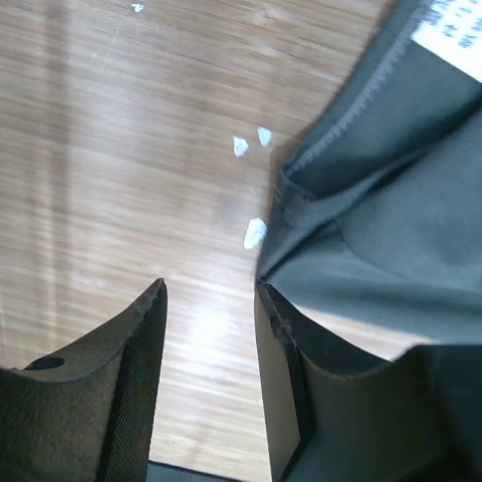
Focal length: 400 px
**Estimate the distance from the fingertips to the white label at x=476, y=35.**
122 mm.

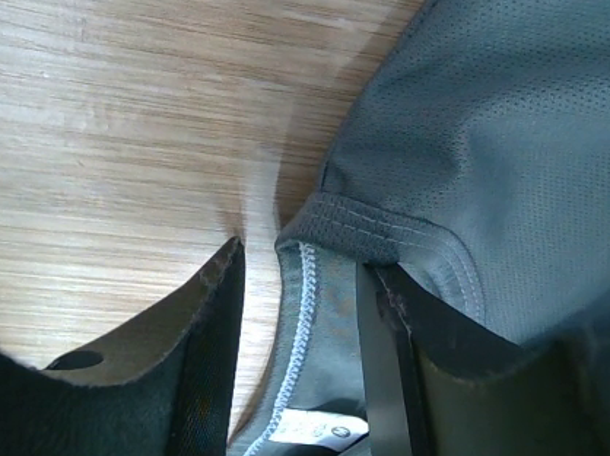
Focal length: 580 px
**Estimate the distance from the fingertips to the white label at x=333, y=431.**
87 mm.

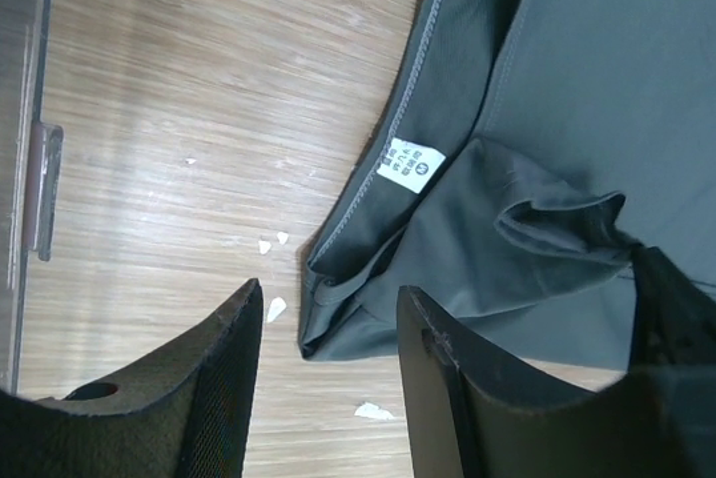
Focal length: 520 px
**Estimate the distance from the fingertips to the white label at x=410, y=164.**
140 mm.

